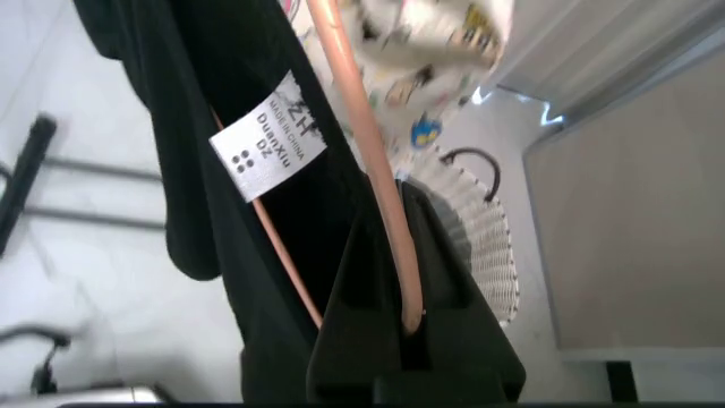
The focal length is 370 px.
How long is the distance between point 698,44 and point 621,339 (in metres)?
1.008

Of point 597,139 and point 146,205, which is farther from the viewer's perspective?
point 597,139

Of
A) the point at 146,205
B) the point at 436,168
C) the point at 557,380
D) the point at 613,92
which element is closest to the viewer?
the point at 436,168

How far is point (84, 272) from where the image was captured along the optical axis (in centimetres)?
94.1

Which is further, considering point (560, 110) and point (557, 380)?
point (560, 110)

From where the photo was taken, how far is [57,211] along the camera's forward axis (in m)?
0.968

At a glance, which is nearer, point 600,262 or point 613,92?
point 600,262

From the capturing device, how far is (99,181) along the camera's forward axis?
1028mm

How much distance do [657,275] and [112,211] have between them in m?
1.552

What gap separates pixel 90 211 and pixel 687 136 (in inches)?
66.28

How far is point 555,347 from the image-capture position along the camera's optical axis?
1273 mm

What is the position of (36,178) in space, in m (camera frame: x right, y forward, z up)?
(-0.874, 0.978, 0.070)

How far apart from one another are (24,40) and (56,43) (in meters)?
0.077

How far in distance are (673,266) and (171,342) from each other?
1.374 meters

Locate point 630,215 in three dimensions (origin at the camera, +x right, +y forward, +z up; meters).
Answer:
(0.842, 1.134, -0.036)

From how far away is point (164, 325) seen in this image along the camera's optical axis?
95.5cm

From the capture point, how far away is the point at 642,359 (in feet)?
3.391

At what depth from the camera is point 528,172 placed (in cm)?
151.5

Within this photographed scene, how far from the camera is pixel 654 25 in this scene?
4.210 feet

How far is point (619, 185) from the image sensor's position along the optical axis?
1.183 m

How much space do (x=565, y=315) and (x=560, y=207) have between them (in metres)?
0.389

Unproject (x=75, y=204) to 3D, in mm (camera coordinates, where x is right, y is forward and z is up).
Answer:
(-777, 989, -1)

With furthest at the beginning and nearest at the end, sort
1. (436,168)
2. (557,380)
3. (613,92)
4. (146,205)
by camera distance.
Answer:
(613,92) → (557,380) → (146,205) → (436,168)
